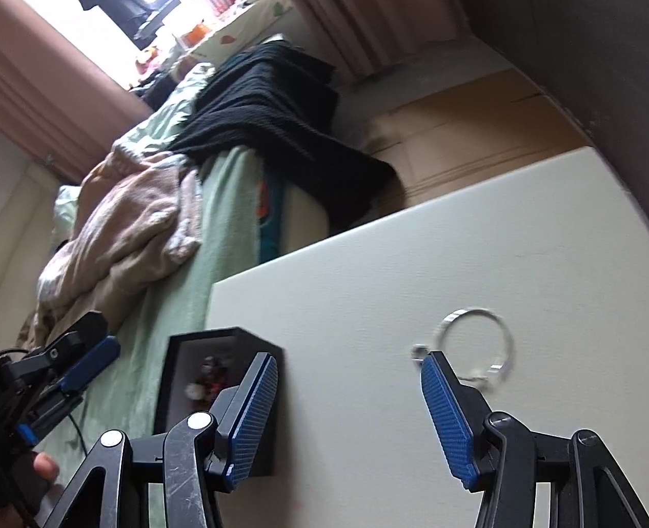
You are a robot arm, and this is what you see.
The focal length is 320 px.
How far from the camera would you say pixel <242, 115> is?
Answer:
62.7 centimetres
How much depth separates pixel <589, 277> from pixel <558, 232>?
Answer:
2.7 centimetres
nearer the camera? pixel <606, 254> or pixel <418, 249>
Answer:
pixel <606, 254>
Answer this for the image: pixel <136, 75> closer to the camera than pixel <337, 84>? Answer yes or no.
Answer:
no
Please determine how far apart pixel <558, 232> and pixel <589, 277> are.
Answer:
4.2 centimetres
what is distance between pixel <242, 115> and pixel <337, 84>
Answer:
93.5 centimetres
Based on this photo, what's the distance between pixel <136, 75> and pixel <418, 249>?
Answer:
254.0 centimetres
